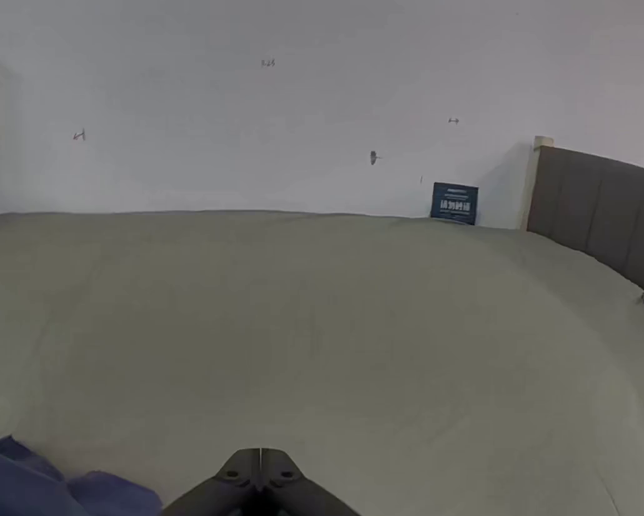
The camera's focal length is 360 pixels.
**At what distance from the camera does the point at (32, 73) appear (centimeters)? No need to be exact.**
85 centimeters.

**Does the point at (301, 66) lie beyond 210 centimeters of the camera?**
No.

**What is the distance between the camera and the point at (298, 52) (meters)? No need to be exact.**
0.99 meters.

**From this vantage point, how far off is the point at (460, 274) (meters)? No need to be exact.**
0.66 meters.

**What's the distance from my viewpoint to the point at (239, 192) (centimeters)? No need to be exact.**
111 centimeters.

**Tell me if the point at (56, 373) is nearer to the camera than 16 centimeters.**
No.

